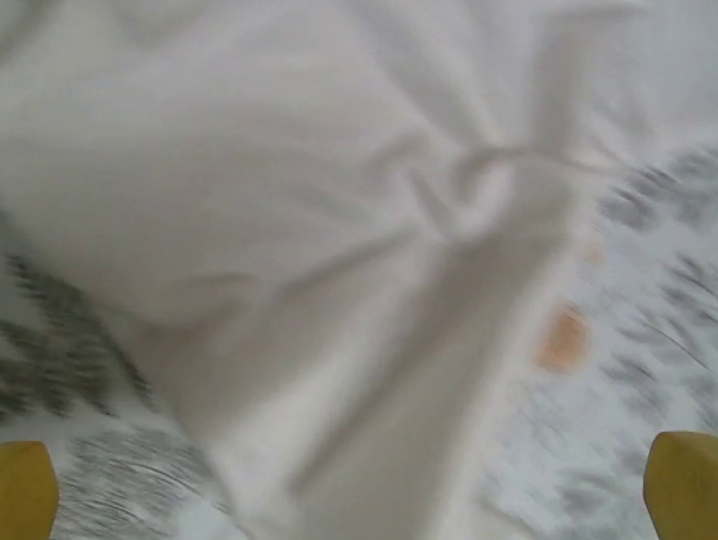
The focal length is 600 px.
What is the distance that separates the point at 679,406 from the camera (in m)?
0.26

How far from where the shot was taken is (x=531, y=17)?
0.26 m

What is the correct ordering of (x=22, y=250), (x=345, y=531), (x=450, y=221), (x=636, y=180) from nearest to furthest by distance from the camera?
(x=22, y=250)
(x=345, y=531)
(x=450, y=221)
(x=636, y=180)

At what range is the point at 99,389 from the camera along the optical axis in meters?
0.19

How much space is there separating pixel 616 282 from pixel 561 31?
0.12 metres

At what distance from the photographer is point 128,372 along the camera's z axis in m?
0.19

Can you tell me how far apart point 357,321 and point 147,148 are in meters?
0.10

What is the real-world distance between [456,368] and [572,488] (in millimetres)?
70

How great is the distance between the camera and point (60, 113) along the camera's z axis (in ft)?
0.64

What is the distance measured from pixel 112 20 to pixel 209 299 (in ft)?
0.34

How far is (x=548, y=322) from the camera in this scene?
24.6 centimetres

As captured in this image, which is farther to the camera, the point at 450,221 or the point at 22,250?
the point at 450,221

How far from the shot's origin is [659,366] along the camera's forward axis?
0.26 meters

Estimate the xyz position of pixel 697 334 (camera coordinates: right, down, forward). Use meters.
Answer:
(0.152, 0.029, 0.272)

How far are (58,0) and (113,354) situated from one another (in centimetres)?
12.3

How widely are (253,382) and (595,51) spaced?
211 millimetres

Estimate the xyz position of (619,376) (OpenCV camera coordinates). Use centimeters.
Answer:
(11.0, 4.4, 25.5)

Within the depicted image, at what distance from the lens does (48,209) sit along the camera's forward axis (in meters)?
0.19

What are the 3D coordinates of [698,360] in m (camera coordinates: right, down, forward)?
(0.151, 0.040, 0.270)

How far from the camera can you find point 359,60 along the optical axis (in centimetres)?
23.2

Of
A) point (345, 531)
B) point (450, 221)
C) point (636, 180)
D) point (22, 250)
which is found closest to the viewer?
point (22, 250)

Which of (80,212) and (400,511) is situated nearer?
(80,212)

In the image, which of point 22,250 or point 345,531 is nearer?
point 22,250
